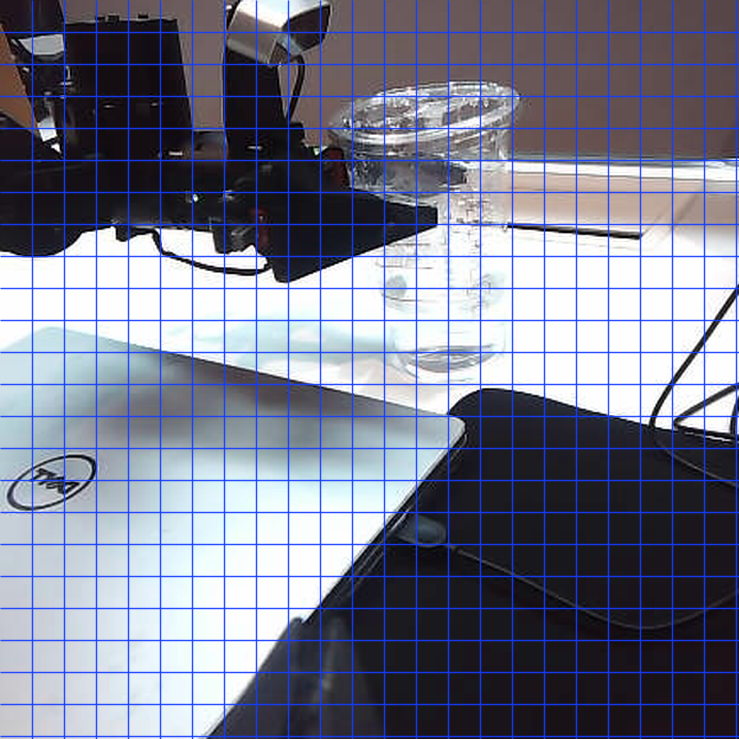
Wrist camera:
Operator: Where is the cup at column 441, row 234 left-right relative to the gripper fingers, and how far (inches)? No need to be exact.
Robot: 1 in right
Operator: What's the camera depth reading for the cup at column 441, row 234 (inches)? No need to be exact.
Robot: 15 in
